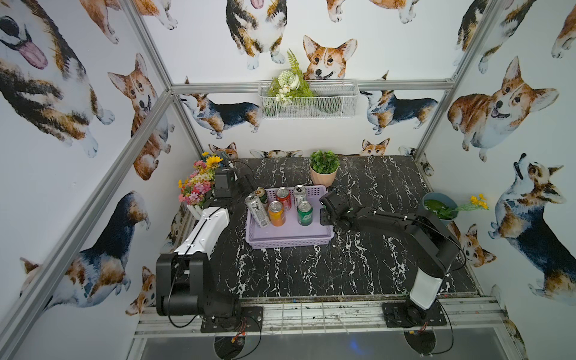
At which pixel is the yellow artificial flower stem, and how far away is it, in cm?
(476, 202), 82.5 cm
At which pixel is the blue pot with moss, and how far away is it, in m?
(451, 206), 0.915 m
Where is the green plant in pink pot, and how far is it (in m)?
(324, 165), 1.019 m
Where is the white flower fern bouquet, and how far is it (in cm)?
(290, 84), 78.9 cm
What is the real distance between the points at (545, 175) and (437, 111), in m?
0.522
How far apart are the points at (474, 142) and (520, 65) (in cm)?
27.9
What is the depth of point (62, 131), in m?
0.514
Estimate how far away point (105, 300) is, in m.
0.625
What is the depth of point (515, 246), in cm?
71.9
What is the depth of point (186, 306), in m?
0.429
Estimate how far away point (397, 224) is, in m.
0.545
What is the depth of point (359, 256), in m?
0.889
